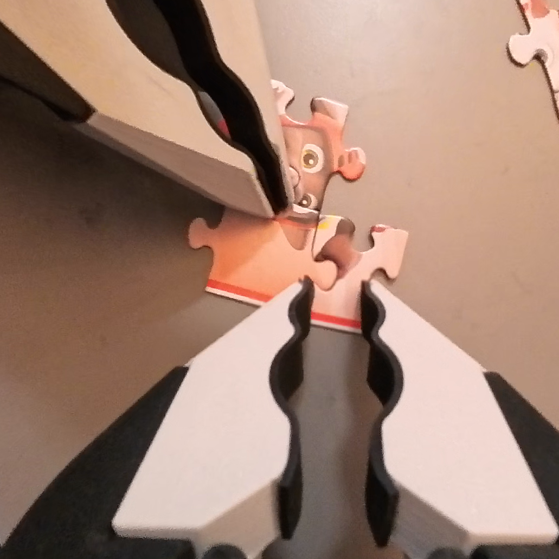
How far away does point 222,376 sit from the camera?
0.304ft

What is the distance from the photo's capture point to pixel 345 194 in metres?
0.16

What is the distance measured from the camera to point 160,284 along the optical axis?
0.16m

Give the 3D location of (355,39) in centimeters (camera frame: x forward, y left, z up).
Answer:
(16.5, -3.0, 8.5)

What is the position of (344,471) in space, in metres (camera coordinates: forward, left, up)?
(0.153, -0.025, -0.072)

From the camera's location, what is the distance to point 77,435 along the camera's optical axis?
16.1 cm

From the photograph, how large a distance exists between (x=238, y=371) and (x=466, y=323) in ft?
0.32

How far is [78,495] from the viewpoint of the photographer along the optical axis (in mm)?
70

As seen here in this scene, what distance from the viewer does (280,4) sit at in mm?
168

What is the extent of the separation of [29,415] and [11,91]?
11.3cm

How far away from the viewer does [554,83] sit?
0.515 feet

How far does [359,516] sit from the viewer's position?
0.495 ft

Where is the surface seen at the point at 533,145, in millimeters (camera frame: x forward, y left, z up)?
(156, -96, 49)

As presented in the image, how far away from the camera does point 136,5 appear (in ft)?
0.47
